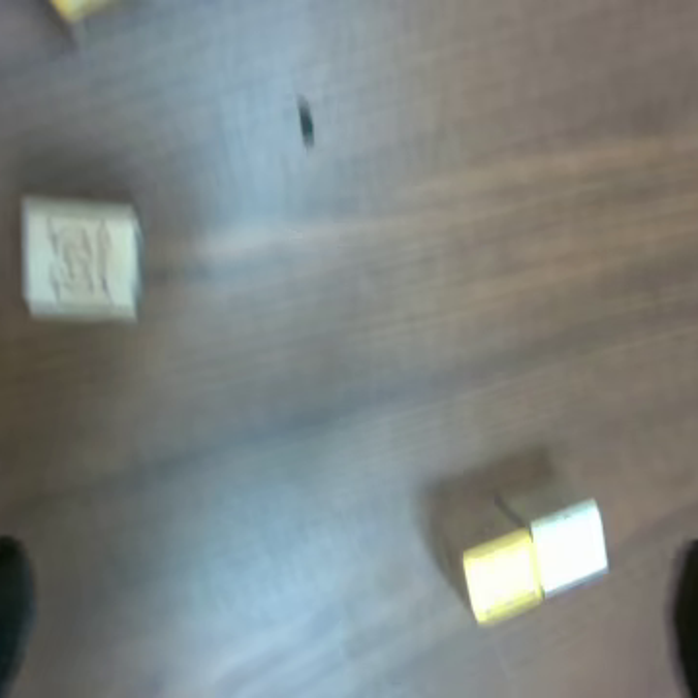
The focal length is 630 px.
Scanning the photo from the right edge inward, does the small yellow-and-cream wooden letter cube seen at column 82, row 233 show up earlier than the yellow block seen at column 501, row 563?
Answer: no
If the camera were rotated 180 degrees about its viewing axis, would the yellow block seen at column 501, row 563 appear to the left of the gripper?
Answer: yes
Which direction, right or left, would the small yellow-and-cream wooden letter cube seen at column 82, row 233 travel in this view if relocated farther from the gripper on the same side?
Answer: left
